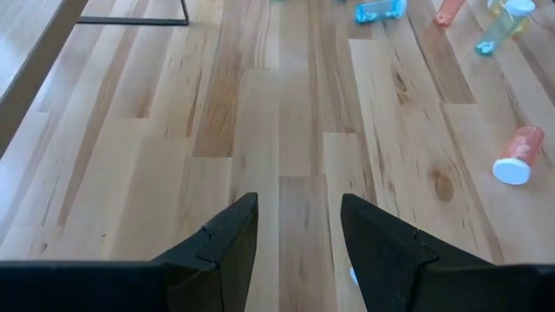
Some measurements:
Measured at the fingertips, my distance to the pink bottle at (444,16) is 38.7 cm.
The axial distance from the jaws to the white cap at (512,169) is 13.7 cm.
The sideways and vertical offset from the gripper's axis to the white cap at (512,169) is 20.0 cm right and 4.0 cm down.
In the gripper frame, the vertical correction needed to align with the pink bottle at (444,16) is 10.6 cm up.
